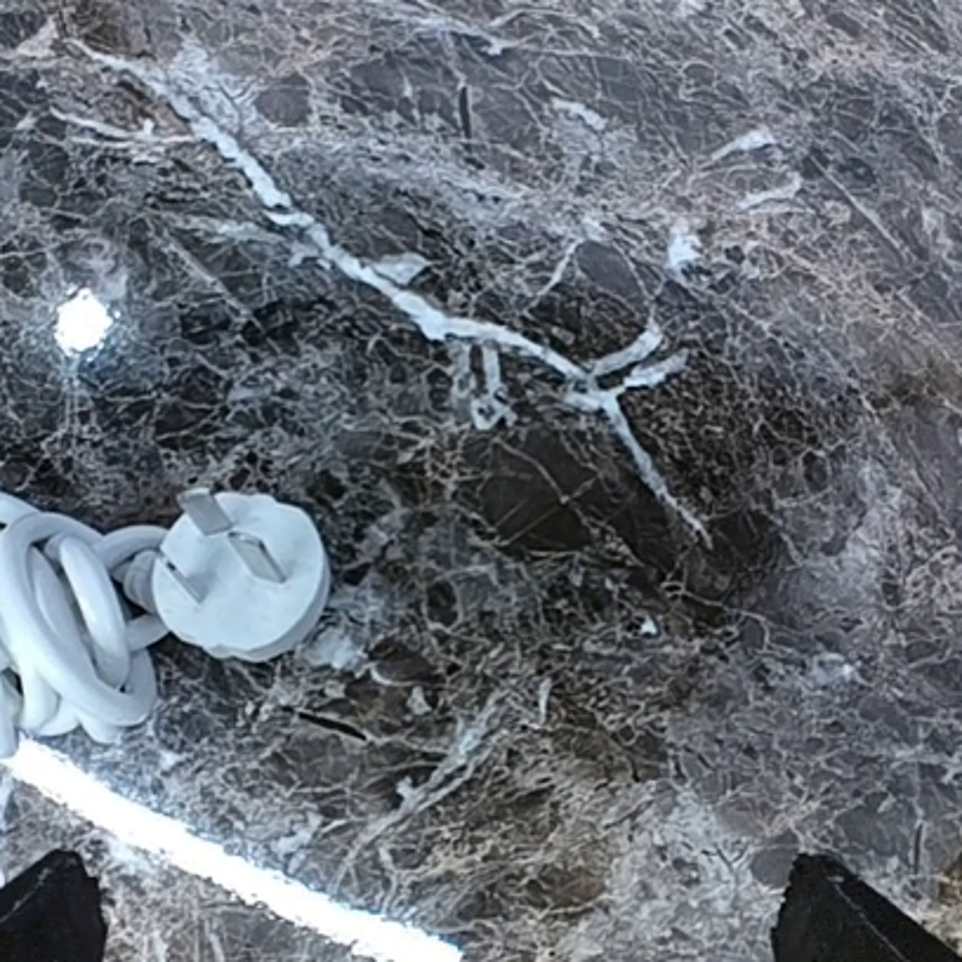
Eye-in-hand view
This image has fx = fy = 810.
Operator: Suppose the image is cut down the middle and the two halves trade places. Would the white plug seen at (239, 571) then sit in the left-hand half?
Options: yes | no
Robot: no
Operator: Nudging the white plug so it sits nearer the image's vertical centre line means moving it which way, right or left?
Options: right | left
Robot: right
